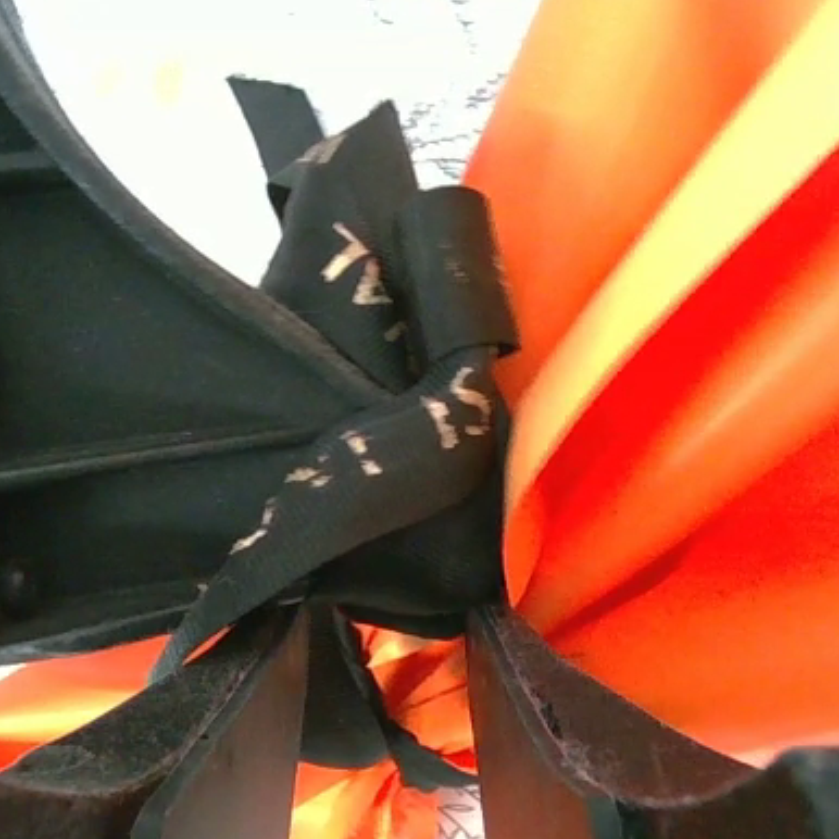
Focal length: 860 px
### How far is it from the fingertips to the ribbon knot located at (x=392, y=459)? A rough figure will do. Spell it out.
thirty-seven millimetres

